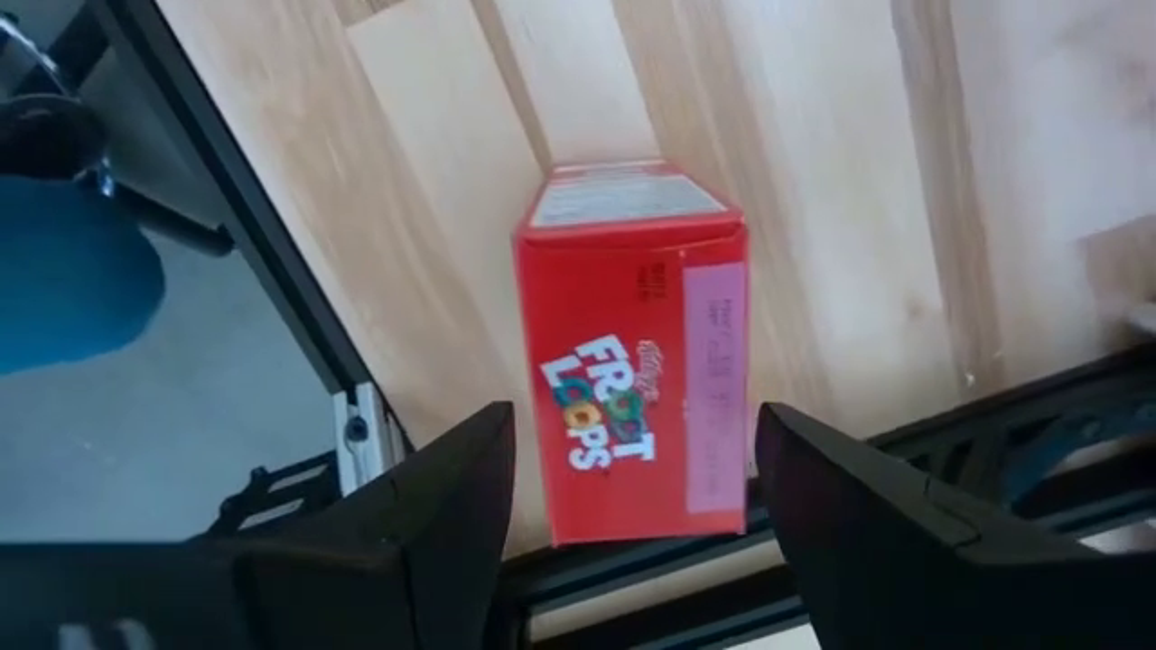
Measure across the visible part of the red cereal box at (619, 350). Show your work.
Real size ≈ 4.1 cm
Endpoints: (530, 356), (743, 343)
Apparent size = sqrt((743 - 530)^2 + (356 - 343)^2) = 213 px
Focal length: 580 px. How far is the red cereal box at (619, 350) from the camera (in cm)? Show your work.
Depth = focal length * real size / apparent size = 580 * 4.1 / 213 = 11.2 cm
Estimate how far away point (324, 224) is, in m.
0.22
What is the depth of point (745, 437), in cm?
11.9
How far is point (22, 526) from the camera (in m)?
1.25
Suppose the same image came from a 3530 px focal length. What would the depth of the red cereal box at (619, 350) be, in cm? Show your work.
Depth = focal length * real size / apparent size = 3530 * 4.1 / 213 = 67.9 cm
